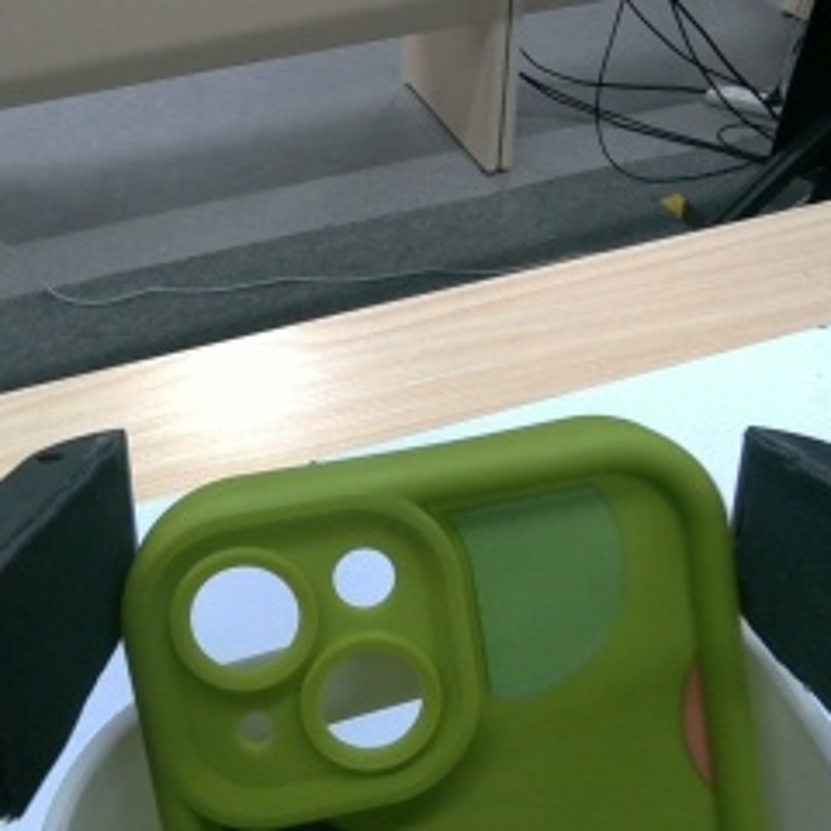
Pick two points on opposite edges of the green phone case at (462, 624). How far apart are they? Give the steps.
True size ≈ 6.7 cm
Endpoints: (126, 624), (739, 624)
Size in pixels = 739 − 126 = 613 px
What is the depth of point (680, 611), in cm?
8.8
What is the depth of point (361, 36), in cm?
145.8
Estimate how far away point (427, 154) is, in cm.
174.5
